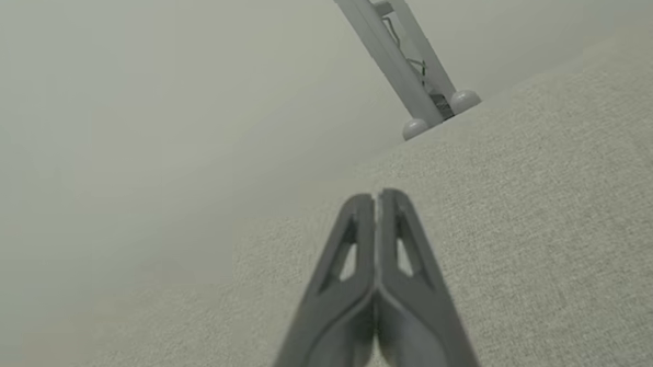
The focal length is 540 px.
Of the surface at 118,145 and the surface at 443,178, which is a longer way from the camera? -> The surface at 118,145
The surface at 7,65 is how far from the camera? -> 28.4 in
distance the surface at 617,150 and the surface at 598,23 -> 18.0 in
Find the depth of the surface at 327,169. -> 30.5 in
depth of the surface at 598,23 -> 25.1 in
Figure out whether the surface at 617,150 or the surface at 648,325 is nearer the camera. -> The surface at 648,325
